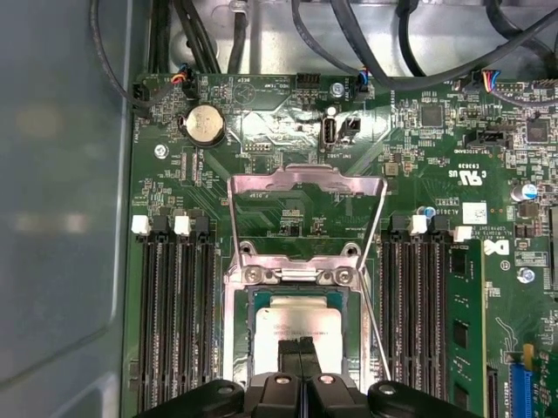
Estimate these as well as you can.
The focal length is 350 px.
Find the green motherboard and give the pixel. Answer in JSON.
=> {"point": [261, 165]}
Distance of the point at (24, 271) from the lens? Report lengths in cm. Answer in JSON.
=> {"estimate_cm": 11.2}
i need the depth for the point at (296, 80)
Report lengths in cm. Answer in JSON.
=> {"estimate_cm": 18.6}
